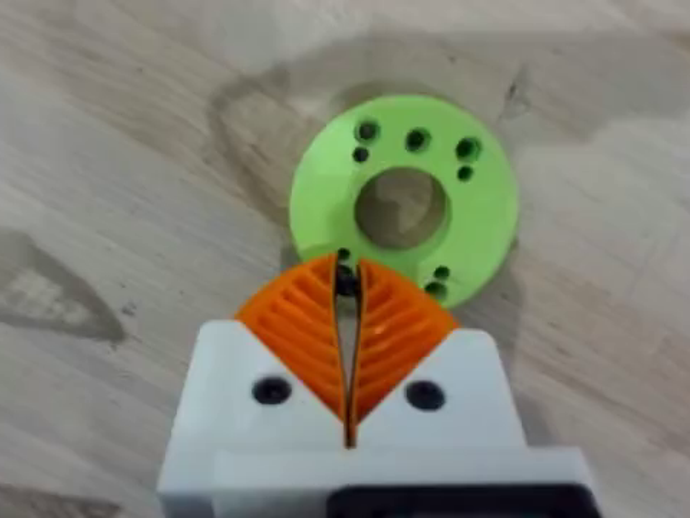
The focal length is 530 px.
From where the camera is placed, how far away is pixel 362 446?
11.9cm

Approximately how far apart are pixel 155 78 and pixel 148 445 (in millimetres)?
173

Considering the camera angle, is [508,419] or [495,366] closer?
[508,419]

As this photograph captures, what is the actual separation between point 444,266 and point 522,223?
0.040 m

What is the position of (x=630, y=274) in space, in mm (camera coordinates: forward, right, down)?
(227, 121, 6)

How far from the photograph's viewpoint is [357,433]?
0.128 meters

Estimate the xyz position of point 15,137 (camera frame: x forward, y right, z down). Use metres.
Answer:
(0.217, -0.139, -0.051)

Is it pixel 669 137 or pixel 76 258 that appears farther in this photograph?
pixel 76 258

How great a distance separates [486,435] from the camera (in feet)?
0.407

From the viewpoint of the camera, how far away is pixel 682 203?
21.8 centimetres

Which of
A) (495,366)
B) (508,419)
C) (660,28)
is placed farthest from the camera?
(660,28)

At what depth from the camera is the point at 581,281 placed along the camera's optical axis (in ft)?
0.748

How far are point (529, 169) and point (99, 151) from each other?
0.178m

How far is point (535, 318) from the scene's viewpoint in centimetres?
23.4

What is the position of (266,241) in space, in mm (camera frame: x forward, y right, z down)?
(227, -34, -8)

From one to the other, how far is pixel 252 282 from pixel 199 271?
24 mm

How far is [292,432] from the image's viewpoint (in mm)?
124

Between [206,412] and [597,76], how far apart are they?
0.185m

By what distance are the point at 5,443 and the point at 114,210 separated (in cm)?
13.9

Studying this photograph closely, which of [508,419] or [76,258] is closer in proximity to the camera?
[508,419]

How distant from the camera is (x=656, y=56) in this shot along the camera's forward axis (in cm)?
20.1

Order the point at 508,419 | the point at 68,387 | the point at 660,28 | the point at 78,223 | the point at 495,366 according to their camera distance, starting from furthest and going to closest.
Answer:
the point at 68,387 → the point at 78,223 → the point at 660,28 → the point at 495,366 → the point at 508,419

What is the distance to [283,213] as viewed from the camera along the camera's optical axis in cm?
22.3
